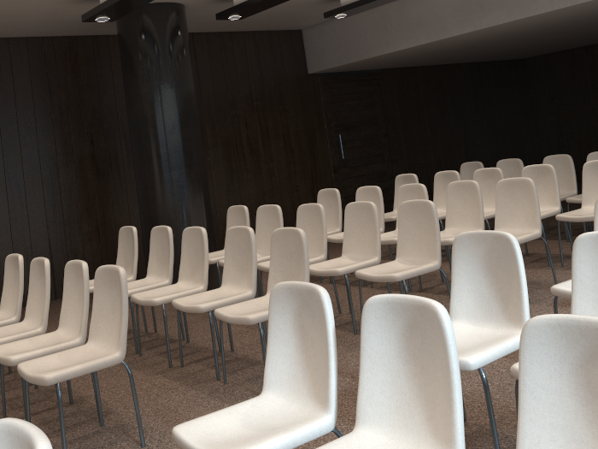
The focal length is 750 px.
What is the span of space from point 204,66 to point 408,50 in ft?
9.20

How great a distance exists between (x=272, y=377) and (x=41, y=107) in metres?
6.74

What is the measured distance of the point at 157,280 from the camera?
20.8 feet

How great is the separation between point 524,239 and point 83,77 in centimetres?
572

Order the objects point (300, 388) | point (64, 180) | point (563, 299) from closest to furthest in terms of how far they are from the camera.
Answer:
point (300, 388) < point (563, 299) < point (64, 180)

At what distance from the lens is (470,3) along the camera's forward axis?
875 cm

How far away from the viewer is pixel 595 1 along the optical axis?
7702mm

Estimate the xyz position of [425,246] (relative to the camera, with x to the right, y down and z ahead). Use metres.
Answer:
(0.91, 0.15, 5.58)

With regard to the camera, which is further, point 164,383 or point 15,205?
point 15,205

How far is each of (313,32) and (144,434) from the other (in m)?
7.94

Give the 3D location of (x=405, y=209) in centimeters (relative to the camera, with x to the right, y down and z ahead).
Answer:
(79, -12, 570)

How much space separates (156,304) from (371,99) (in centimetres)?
749

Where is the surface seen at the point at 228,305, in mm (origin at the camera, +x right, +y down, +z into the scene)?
(-448, 501, 4884)

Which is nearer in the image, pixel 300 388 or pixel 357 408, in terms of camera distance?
pixel 357 408

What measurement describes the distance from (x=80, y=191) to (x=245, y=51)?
3.19 meters

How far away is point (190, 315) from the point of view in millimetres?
7133

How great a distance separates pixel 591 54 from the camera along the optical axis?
13504 millimetres

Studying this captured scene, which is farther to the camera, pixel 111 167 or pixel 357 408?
pixel 111 167

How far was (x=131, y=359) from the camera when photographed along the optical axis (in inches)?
229

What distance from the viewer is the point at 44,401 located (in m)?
5.05

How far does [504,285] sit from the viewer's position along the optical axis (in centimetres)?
360

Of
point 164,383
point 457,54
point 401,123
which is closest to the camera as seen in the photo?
point 164,383

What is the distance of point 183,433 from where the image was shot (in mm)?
2801
